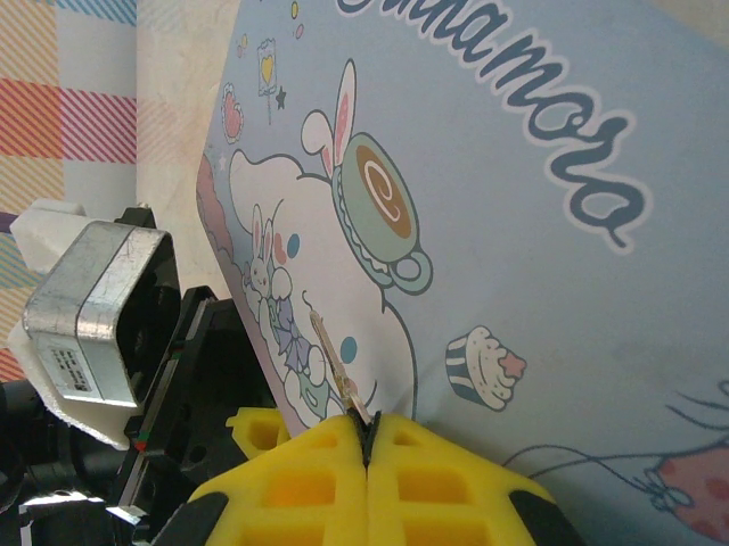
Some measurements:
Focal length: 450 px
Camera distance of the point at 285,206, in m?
0.125m

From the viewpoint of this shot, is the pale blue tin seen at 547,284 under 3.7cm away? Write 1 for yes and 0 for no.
0

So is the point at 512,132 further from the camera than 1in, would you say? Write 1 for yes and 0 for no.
1

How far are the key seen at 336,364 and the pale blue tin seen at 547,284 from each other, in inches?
2.3in

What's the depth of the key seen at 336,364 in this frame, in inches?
4.3in

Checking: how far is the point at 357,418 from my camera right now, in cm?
8.9cm

